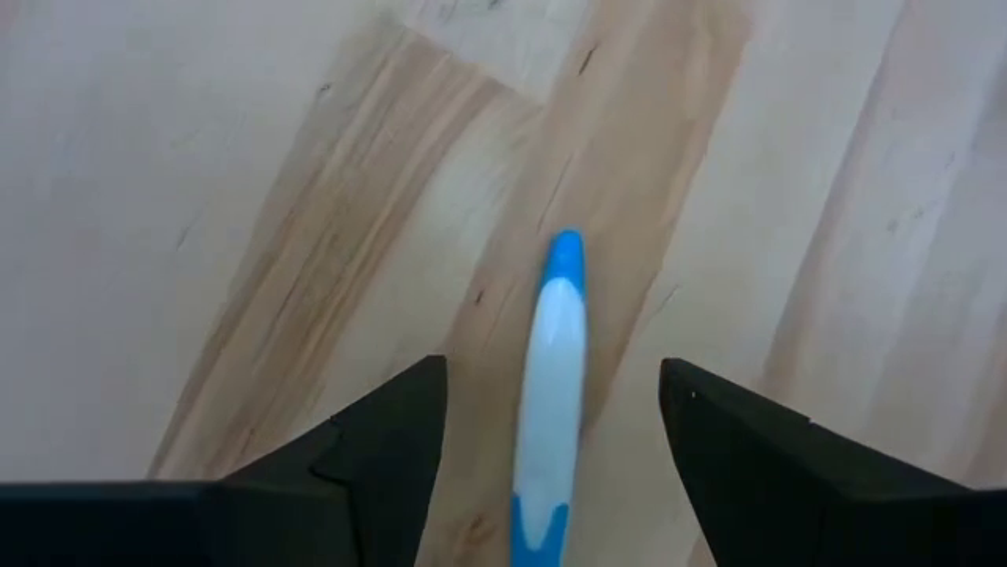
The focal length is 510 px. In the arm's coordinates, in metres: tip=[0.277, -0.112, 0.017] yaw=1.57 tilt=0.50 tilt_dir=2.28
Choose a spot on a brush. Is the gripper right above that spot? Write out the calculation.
Brush: at (554, 363)
Going straight down, the gripper lands at: (543, 372)
Error right in the image ≈ 0.002 m
Error up in the image ≈ 0.002 m
Image right, in the arm's axes = (cos(yaw), sin(yaw)) = (cos(1.57), sin(1.57)) = (0.001, 1.000)
Image up, in the arm's axes = (-sin(yaw), cos(yaw)) = (-1.000, 0.001)
Move = error right × image right + error up × image up = 0.002 × (0.001, 1.000) + 0.002 × (-1.000, 0.001) = (-0.002, 0.002) m
New position = tip + move = (0.277, -0.112) + (-0.002, 0.002) = (0.275, -0.110) m
Length of the move = √((-0.002)² + 0.002²) = 0.003 m
Lined up (within 0.02 m)? 0.003 < 0.02, so yes
